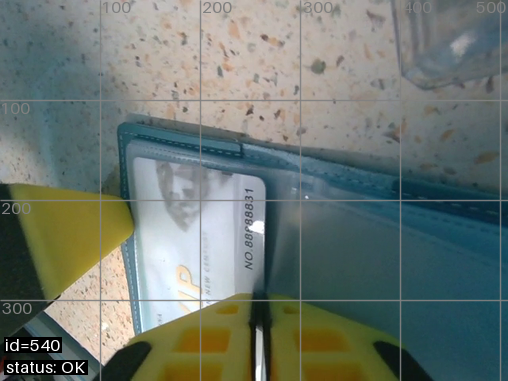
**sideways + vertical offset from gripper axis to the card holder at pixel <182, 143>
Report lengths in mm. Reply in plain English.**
Translate 26 mm to the left and 41 mm up.

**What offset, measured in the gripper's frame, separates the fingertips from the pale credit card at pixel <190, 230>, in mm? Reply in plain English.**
Head 23 mm to the left, 15 mm up and 20 mm forward.

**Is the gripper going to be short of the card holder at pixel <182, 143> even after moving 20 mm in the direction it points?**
Yes.

